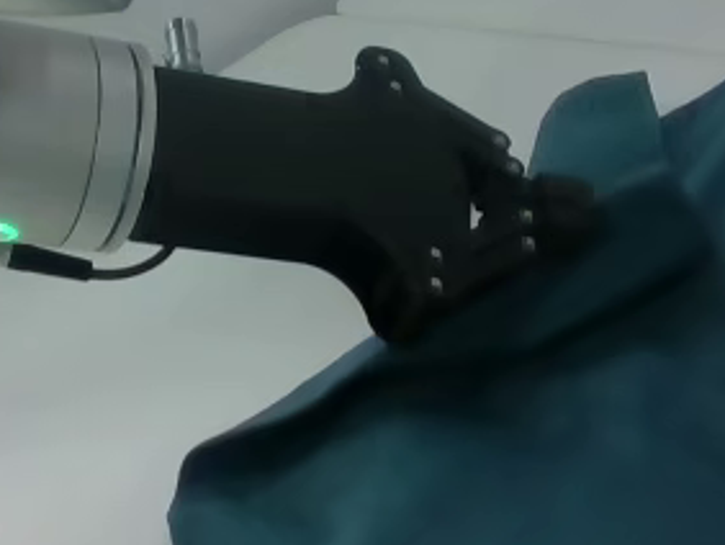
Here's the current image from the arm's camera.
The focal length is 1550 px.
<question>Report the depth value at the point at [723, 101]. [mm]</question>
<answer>604</answer>
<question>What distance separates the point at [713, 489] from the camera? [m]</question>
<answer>0.431</answer>
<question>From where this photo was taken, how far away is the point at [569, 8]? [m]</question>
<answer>0.751</answer>
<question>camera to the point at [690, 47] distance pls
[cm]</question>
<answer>66.4</answer>
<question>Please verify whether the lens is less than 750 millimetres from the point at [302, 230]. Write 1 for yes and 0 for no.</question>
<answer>1</answer>
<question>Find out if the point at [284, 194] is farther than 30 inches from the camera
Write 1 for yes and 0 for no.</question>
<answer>0</answer>
